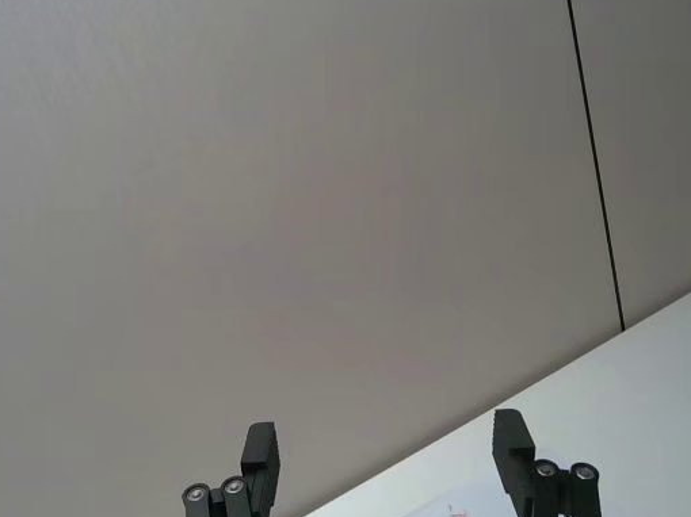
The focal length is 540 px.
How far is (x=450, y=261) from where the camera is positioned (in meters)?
0.447

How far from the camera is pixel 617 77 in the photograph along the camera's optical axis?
478mm

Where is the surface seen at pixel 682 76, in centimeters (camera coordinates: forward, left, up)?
(50.5, -32.7, 17.7)

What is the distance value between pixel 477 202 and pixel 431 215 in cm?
4.6

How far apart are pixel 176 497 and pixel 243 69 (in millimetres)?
305

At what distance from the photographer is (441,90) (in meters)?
0.416

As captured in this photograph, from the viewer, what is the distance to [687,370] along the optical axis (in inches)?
17.44

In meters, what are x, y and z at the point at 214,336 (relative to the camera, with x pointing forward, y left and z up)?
(0.379, 0.092, -0.055)

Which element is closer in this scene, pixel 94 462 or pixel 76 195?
pixel 76 195

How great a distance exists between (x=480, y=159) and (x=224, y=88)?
0.699ft

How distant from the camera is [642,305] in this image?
545 mm

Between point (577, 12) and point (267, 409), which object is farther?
point (577, 12)

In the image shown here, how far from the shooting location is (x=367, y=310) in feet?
1.389

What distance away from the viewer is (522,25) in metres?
0.434

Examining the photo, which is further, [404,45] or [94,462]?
[404,45]

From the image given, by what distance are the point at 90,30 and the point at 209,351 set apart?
218 millimetres

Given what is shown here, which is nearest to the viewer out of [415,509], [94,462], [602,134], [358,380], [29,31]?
[29,31]

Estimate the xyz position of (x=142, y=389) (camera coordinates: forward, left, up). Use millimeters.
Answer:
(365, 138, -89)

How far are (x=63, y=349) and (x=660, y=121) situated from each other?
547mm

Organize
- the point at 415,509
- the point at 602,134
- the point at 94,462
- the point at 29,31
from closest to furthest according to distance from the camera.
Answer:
the point at 29,31 < the point at 94,462 < the point at 415,509 < the point at 602,134

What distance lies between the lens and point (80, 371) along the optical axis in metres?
0.348

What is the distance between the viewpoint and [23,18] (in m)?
0.306

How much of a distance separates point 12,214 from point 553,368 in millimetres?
462
